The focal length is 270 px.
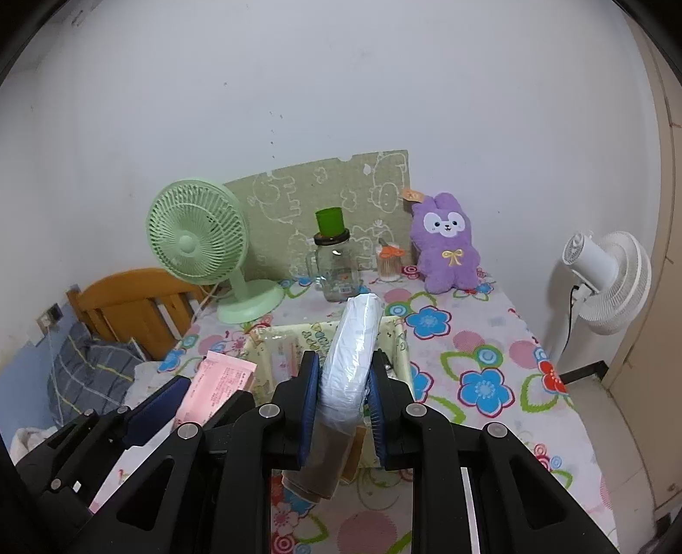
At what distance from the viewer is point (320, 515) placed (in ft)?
0.610

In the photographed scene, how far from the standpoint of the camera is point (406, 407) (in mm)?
76

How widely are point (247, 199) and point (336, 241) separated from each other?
11.00 inches

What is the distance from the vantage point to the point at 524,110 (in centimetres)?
43.7

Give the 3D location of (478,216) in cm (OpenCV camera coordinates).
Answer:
(33.5, -15.3, 57.8)

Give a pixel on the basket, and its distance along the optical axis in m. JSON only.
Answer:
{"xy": [396, 342], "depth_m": 0.283}

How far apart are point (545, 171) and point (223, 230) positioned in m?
0.757

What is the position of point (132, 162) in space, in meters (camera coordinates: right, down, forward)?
(-0.607, -0.347, 0.548)

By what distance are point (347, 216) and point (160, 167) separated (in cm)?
53.6

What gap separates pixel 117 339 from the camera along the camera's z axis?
84.4cm

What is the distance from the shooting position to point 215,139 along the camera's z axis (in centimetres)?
53.4

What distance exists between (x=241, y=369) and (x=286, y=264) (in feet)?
1.827

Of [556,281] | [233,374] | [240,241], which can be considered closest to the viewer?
[233,374]

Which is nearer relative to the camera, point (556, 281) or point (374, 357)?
point (374, 357)

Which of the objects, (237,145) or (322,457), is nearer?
(322,457)

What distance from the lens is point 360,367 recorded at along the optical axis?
100 mm

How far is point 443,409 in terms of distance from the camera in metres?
0.280

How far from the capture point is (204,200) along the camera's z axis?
1.279 feet

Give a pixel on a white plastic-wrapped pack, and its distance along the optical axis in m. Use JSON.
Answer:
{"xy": [351, 364], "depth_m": 0.101}
